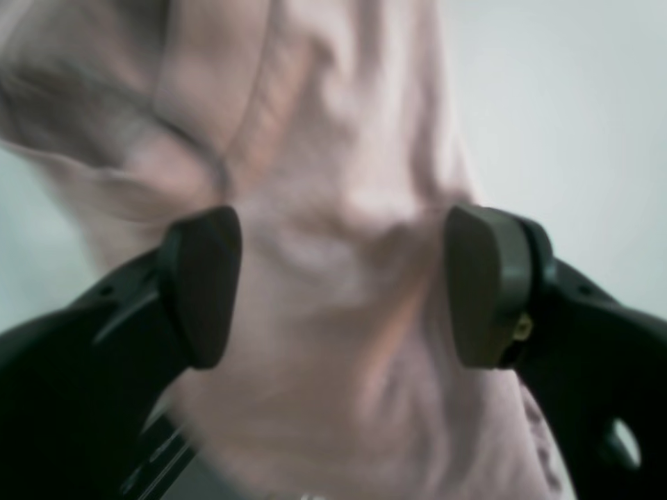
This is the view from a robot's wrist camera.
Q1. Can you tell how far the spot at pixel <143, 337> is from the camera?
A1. roughly 7.4cm

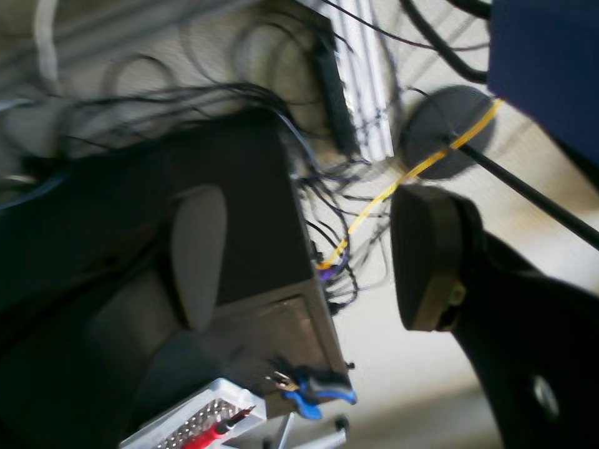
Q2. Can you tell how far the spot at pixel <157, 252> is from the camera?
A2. roughly 8.1cm

